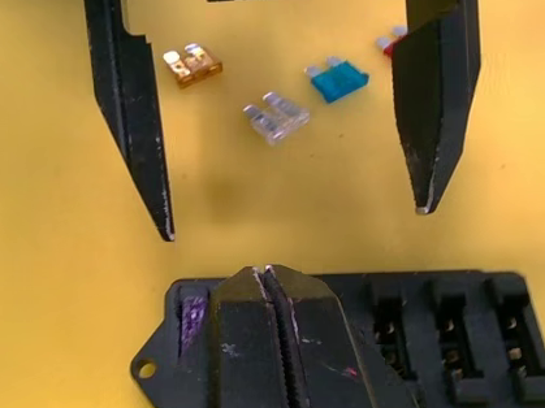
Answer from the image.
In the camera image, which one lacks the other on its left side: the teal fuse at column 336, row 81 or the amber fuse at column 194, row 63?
the amber fuse
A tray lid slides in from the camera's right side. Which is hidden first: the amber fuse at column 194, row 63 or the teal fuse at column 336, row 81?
the teal fuse
